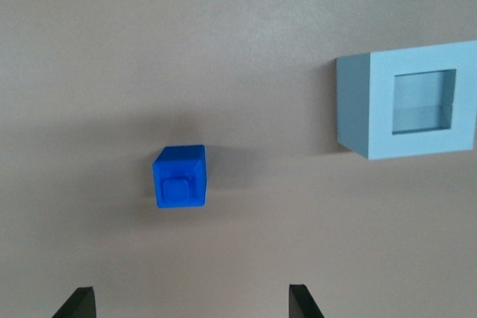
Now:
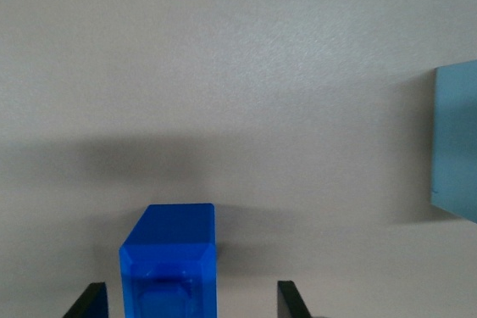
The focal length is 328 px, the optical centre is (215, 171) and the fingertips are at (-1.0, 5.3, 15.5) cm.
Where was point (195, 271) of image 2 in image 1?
[192, 173]
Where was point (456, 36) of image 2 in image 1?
[348, 38]
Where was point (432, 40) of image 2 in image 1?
[333, 41]
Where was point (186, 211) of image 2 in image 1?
[187, 149]
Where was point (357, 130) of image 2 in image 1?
[290, 97]
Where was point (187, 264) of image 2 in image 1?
[188, 169]
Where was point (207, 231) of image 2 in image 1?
[199, 154]
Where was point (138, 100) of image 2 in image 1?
[156, 84]
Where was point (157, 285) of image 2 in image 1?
[172, 179]
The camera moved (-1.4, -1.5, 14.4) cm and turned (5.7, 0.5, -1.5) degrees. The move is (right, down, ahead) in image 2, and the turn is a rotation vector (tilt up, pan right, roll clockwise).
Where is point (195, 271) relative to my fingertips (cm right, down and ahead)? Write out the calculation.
In image 1: (192, 173)
Lens distortion: small
Corrected for the turn = (192, 173) rotated by (-5.7, -0.5, 1.5) degrees = (189, 205)
Parallax in y = 205 - 271 = -66 px
Pixels from centre = 205 - 171 = 34 px
Depth = (focal length × move down - pixels from centre × move ahead) / parallax = (328 × (-1.5) - 34 × 14.4) / (-66) = (-492 - 489.6) / (-66) = -981.6 / (-66) = 14.9 cm
Right of the camera = (x - centre x) × depth / focal length = (195 - 215) × 14.9 / 328 = -0.9 cm
Down from the camera = (y - centre y) × depth / focal length = (271 - 171) × 14.9 / 328 = 4.5 cm
Offset = (right, down, depth) - fingertips = (-0.9, 4.5, 14.9) - (-1.0, 5.3, 15.5) = (0.1, -0.8, -0.6) cm
Would the fingertips close on that exact spot? yes
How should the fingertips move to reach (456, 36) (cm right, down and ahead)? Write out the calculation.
In image 1: (348, 38)
Lens distortion: small
Corrected for the turn = (348, 38) rotated by (-5.7, -0.5, 1.5) degrees = (343, 78)
Parallax in x = 343 - 456 = -113 px
Pixels from centre = 343 - 215 = 128 px
Depth = (focal length × move right - pixels from centre × move ahead) / parallax = (328 × (-1.4) - 128 × 14.4) / (-113) = (-459.2 - 1843.2) / (-113) = -2302.4 / (-113) = 20.4 cm
Right of the camera ≈ 15.2 cm
Down from the camera ≈ -8.5 cm
Offset = (right, down, depth) - fingertips = (15.2, -8.5, 20.4) - (-1.0, 5.3, 15.5) = (16.2, -13.8, 4.9) cm
Would the fingertips close on that exact spot? no
